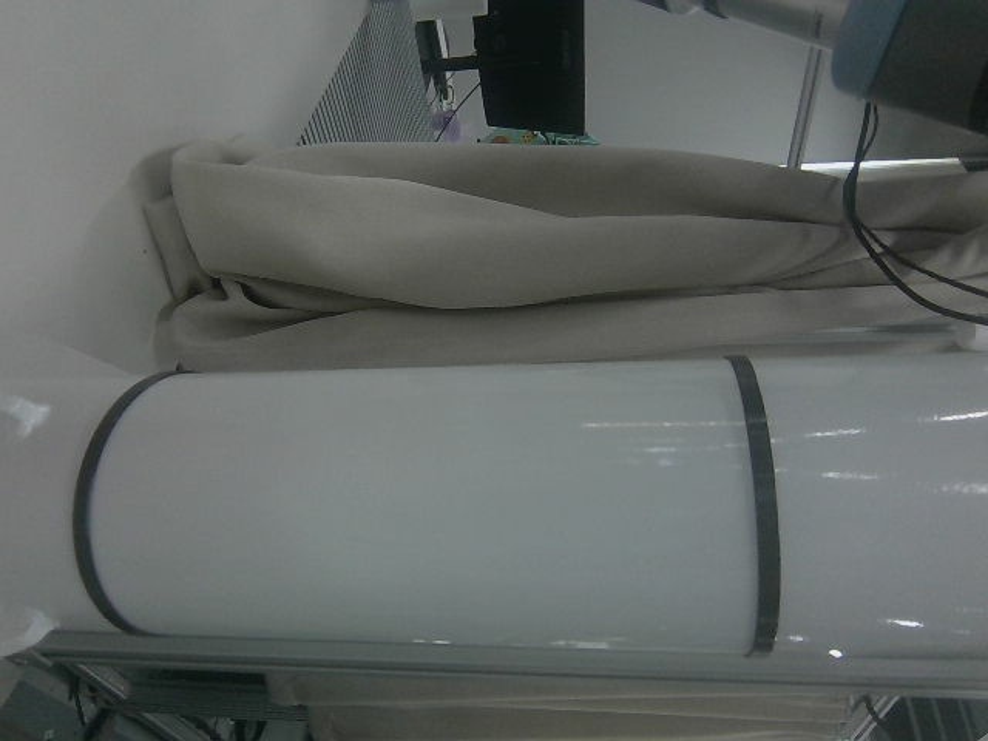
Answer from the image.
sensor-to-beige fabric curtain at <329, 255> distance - 61.4 centimeters.
